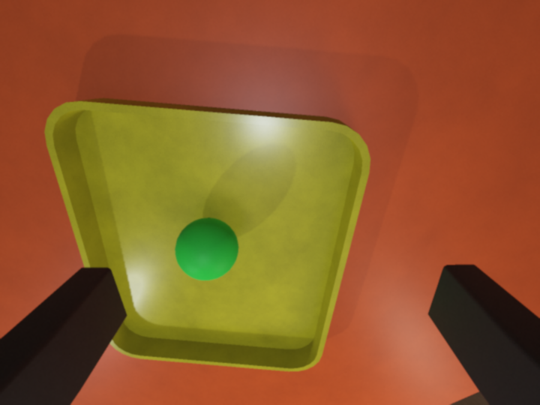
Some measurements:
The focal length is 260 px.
the tray near [233, 182] → the ball near [206, 249] length (m)	0.07
the ball near [206, 249] camera depth (m)	0.21
the point at [295, 154] or the point at [376, 295] nearer camera	point at [295, 154]
the point at [204, 88] z distance from camera (m)	0.21
the point at [103, 373] vs the point at [439, 103] farther	point at [103, 373]
the tray near [233, 182] range from camera (m)	0.24
